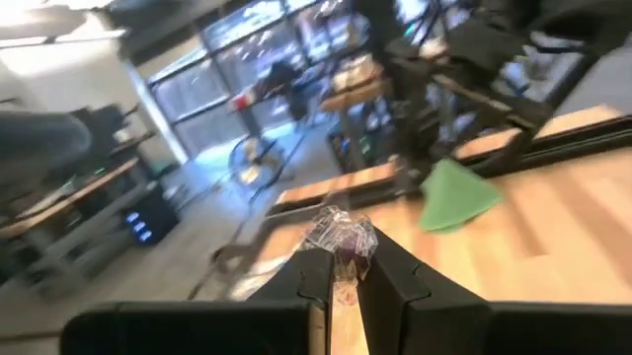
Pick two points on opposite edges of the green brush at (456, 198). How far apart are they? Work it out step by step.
Real span ≈ 11.5 cm
Edges: (433, 231), (474, 174)
Span in pixels = sqrt((474 - 433)^2 + (231 - 174)^2) = 70 px
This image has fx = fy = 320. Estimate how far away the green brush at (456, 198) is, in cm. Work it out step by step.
Depth = focal length * real span / span in pixels = 320 * 11.5 / 70 = 52.6 cm
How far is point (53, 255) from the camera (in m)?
2.854
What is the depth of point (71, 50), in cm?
406.9
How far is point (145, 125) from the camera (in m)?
4.675
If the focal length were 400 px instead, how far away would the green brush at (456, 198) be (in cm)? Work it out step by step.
Depth = focal length * real span / span in pixels = 400 * 11.5 / 70 = 65.7 cm
